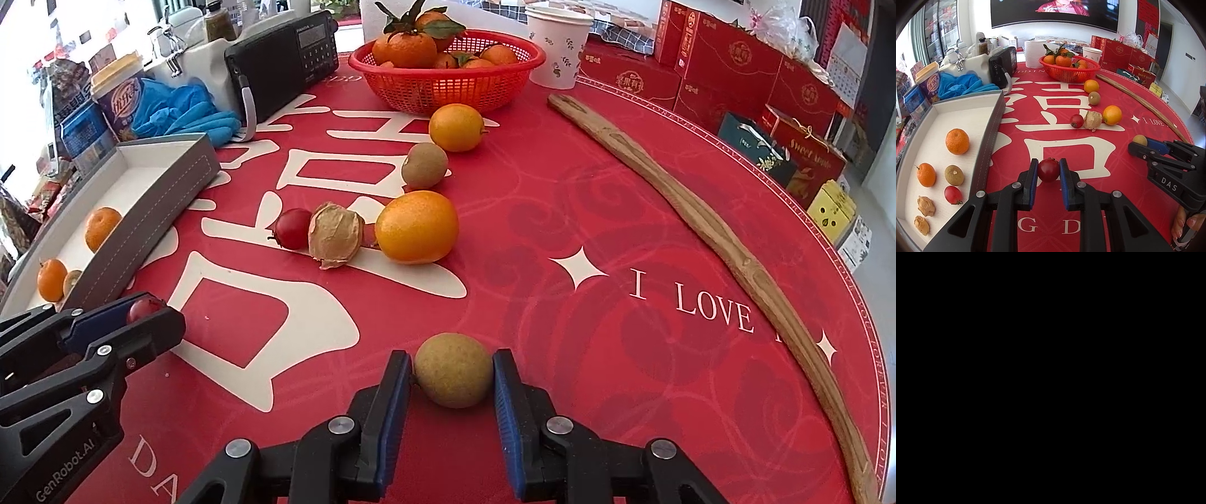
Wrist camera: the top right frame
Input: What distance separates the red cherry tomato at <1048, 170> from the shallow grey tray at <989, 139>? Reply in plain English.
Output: That's roughly 8.5cm.
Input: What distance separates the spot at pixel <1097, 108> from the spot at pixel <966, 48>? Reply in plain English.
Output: That's roughly 34.3cm.
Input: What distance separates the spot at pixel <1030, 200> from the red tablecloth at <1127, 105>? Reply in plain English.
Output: That's roughly 28.3cm.
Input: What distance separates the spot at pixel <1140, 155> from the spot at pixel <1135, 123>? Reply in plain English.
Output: That's roughly 9.9cm.
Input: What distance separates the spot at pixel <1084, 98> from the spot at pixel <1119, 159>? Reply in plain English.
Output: That's roughly 15.0cm.
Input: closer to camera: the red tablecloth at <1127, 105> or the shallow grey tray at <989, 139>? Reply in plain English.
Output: the shallow grey tray
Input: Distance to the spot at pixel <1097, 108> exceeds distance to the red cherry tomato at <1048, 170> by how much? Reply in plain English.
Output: Approximately 11.2cm.
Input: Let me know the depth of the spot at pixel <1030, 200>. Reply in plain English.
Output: Somewhere near 7.0cm.
